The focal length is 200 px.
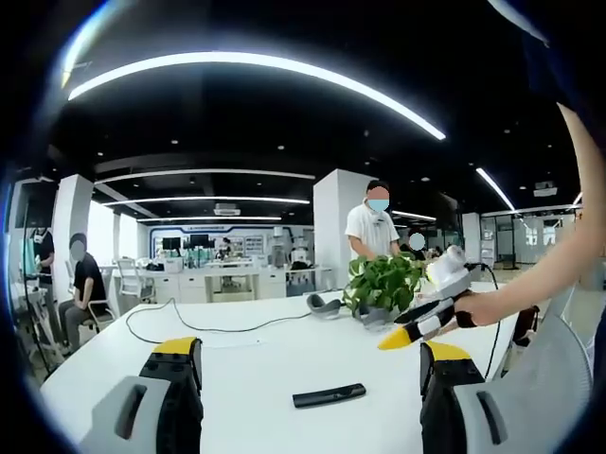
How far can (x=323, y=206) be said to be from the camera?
3829 mm

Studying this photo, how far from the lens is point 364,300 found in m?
0.79

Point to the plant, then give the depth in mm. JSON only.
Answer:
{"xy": [383, 281], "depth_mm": 741}

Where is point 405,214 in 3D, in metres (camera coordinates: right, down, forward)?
(2.364, -0.777, 4.746)

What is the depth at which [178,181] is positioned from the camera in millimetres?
3288

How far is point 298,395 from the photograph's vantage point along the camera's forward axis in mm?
311

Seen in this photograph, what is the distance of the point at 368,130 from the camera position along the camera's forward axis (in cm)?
232.2

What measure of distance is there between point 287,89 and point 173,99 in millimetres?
1255

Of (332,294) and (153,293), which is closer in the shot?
(332,294)

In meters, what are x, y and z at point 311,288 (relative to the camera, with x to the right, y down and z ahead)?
(-0.038, 0.803, 3.620)

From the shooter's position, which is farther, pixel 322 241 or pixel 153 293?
pixel 322 241

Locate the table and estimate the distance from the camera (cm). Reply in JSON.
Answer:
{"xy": [265, 359], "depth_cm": 47.5}

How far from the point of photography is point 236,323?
2.460 ft

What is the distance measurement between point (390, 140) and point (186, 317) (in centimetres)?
309.7

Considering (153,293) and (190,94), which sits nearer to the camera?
(190,94)

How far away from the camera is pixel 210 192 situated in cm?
419.9

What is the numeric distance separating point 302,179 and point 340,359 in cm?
411.9

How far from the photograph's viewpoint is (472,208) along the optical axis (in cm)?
439.5

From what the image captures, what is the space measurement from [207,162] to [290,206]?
2.85 meters
